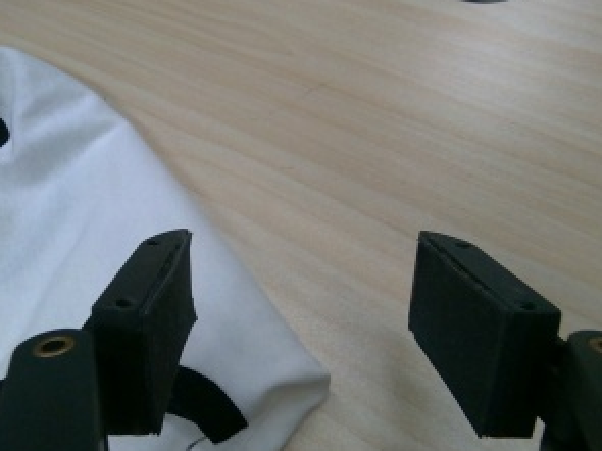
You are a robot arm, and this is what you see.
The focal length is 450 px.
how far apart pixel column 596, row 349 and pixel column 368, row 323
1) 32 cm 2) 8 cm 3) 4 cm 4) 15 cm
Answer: 2
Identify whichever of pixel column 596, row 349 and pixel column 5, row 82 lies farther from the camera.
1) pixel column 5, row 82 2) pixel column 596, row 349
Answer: 1
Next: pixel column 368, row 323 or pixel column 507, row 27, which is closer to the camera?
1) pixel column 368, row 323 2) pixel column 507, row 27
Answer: 1
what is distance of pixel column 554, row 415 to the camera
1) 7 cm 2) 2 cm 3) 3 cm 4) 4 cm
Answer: 1
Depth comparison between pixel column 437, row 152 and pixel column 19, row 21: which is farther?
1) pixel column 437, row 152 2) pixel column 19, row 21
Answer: 2
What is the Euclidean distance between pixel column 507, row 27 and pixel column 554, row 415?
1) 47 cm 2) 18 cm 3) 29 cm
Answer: 2
